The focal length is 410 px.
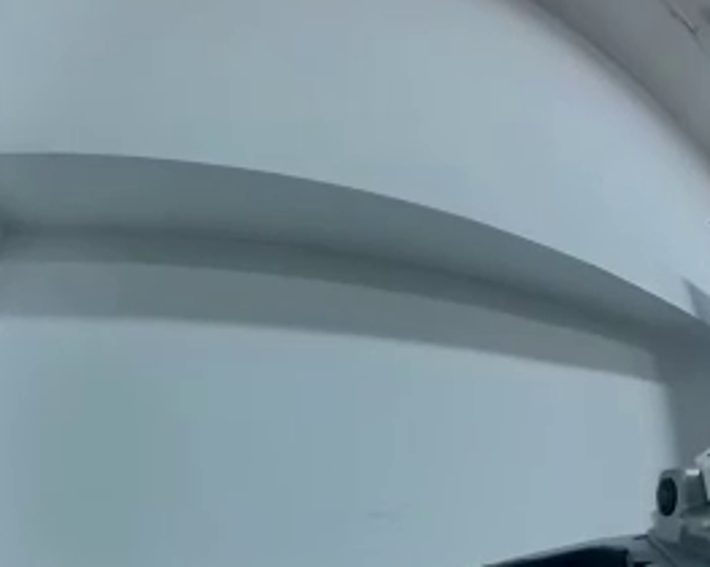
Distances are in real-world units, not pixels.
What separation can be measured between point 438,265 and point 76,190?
60.4 centimetres

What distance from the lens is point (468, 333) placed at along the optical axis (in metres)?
0.796

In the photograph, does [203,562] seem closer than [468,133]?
Yes

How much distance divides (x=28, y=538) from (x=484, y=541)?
706 mm

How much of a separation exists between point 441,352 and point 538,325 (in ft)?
1.005

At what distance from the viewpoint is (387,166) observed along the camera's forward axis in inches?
24.94

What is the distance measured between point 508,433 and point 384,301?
0.336 meters

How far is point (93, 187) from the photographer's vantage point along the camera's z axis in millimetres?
467

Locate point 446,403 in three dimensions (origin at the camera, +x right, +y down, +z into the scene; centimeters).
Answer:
(16.2, 19.5, 69.9)

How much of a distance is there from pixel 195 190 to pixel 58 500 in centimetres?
44.0

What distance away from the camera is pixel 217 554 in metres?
0.412

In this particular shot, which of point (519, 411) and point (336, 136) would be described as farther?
point (519, 411)

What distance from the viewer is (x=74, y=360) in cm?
44.0

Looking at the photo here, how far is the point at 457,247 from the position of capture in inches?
29.32

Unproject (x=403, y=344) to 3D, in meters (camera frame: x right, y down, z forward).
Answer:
(0.083, 0.099, 0.707)

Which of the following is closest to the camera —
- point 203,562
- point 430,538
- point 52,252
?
point 203,562

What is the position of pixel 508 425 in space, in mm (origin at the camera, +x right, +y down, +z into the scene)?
(296, 244, 753)

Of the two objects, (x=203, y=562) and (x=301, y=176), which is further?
(x=301, y=176)

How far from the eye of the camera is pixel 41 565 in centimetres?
29.9

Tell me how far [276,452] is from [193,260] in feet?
1.016

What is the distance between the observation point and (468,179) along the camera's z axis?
0.722 metres

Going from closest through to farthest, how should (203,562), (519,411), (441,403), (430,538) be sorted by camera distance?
(203,562)
(430,538)
(441,403)
(519,411)

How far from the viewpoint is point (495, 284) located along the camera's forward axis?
0.886m
